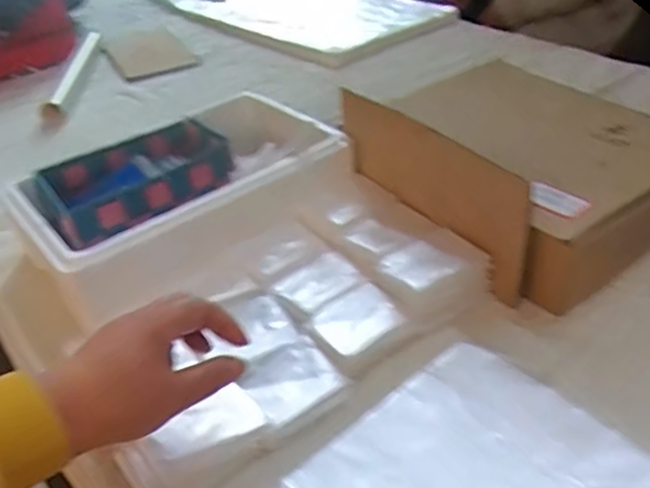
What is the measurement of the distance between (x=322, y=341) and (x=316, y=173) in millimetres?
212

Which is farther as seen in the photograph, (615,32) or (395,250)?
(615,32)

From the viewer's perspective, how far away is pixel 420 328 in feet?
1.793

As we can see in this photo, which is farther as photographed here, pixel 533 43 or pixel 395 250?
pixel 533 43

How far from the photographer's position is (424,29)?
111.2cm

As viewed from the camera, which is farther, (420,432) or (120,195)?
(120,195)

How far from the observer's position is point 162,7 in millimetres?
1316

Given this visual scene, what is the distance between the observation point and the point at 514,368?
0.519 m

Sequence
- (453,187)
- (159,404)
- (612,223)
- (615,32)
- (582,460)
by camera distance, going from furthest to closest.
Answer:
(615,32)
(453,187)
(612,223)
(582,460)
(159,404)

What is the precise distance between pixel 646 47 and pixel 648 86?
2.063 feet

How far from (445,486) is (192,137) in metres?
0.466

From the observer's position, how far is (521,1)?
134.2 centimetres

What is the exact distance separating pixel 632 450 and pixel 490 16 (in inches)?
44.47

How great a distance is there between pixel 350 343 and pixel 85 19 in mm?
1017

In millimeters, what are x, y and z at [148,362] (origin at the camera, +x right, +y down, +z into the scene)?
(-106, 71, 392)

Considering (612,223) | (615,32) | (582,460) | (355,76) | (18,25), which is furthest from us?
(615,32)

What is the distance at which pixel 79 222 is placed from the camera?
634 millimetres

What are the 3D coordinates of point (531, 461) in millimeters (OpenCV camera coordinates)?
(145, 153, 452)

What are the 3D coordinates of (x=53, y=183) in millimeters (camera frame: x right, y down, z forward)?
(-286, -64, 693)

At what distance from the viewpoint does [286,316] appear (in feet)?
1.876

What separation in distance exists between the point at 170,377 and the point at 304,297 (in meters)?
0.196

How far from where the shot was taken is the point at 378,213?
0.651 m

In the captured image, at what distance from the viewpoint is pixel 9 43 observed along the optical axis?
1120 millimetres
